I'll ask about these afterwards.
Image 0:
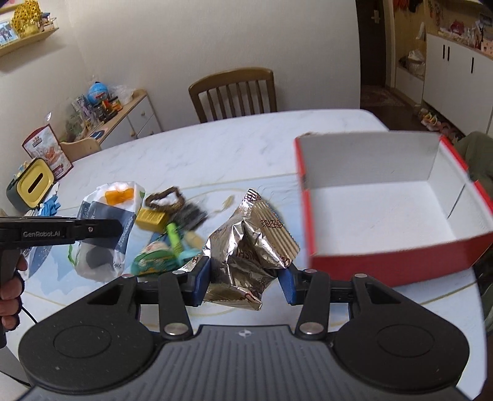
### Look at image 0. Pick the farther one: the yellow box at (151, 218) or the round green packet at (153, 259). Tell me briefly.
I think the yellow box.

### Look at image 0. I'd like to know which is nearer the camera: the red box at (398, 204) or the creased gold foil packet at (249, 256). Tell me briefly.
The creased gold foil packet is the nearer one.

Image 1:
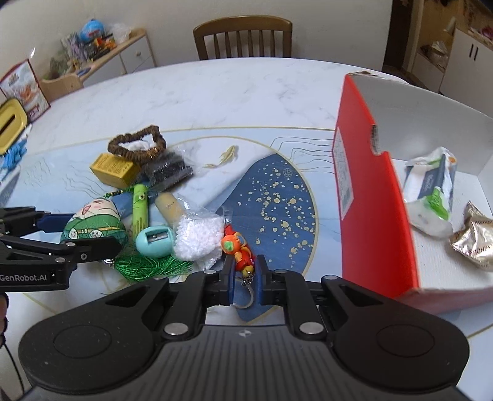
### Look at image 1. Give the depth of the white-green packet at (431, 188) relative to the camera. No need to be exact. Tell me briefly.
That's 173 millimetres.

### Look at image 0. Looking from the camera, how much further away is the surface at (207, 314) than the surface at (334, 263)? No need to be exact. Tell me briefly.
Roughly 83 millimetres.

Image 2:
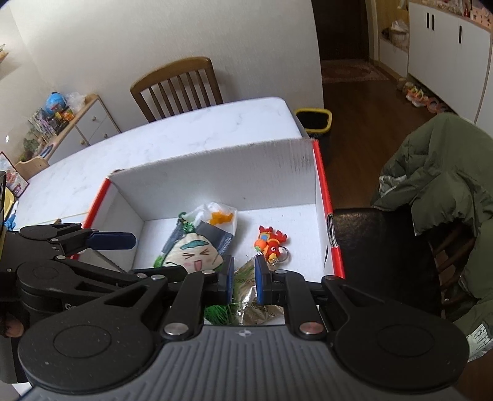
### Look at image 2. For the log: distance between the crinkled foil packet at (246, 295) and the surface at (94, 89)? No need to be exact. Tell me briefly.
Close to 1468 millimetres.

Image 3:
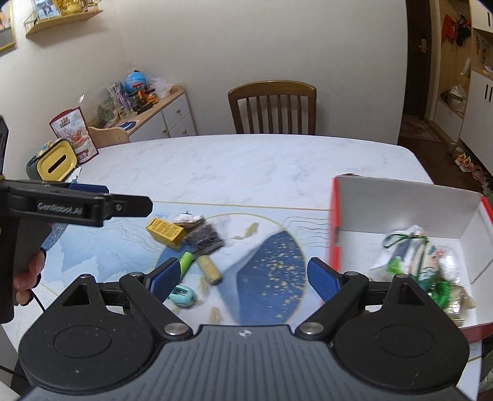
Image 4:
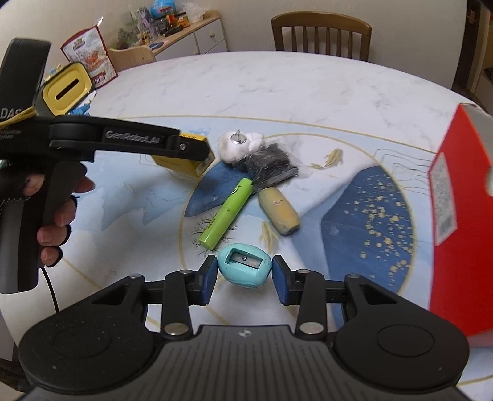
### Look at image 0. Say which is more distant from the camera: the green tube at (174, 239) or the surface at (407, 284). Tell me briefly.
The green tube at (174, 239) is the farther one.

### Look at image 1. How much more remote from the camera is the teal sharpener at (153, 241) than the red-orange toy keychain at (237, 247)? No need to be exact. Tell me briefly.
Estimated 45 millimetres.

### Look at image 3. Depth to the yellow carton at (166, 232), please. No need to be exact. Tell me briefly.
It's roughly 379 millimetres from the lens.

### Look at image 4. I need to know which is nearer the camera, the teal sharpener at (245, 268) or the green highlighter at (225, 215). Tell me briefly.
The teal sharpener is closer to the camera.

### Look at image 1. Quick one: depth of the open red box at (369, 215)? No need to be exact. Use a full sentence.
The camera is 139 millimetres from the open red box at (369, 215).

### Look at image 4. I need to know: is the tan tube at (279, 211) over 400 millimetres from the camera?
no

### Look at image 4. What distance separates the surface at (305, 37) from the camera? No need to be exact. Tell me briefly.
It's about 836 millimetres away.

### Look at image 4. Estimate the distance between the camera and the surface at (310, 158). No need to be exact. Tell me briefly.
Roughly 263 millimetres.

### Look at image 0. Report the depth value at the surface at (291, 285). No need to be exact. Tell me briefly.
Roughly 97 millimetres.

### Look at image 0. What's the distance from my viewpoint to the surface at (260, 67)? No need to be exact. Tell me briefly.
Close to 1110 millimetres.

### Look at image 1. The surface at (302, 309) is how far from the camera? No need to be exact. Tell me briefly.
The camera is 66 millimetres from the surface at (302, 309).

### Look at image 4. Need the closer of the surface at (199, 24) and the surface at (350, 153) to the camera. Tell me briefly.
Going with the surface at (350, 153).

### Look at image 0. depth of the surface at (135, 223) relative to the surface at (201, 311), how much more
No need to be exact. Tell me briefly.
Around 130 millimetres, I think.

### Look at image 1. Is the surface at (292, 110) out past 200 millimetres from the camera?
yes

